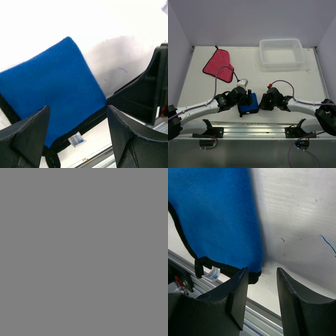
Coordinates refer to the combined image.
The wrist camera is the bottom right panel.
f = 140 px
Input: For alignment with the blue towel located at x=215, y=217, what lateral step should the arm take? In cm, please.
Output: 5.3 to the left
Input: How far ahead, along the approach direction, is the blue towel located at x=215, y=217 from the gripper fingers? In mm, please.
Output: 50
